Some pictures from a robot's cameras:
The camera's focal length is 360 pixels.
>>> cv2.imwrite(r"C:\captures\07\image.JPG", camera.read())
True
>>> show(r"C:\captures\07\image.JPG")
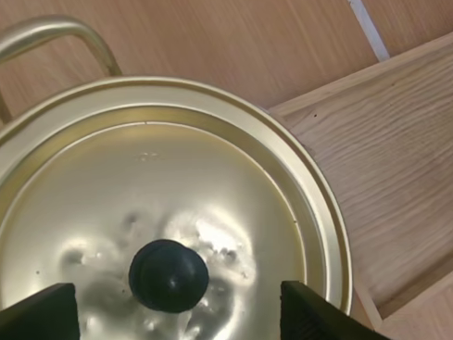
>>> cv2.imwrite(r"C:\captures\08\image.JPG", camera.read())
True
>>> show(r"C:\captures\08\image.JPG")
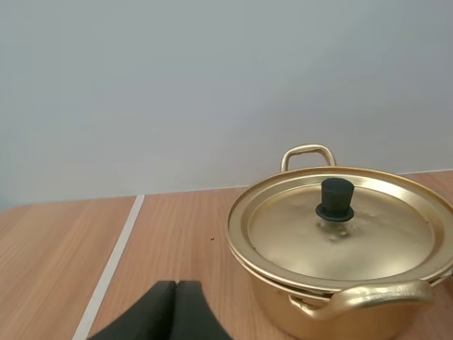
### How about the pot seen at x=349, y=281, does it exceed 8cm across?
Yep.

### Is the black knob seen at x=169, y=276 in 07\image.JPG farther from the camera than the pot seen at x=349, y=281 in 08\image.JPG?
Nope.

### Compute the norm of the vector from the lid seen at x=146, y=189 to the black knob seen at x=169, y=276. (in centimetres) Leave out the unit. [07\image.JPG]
4.7

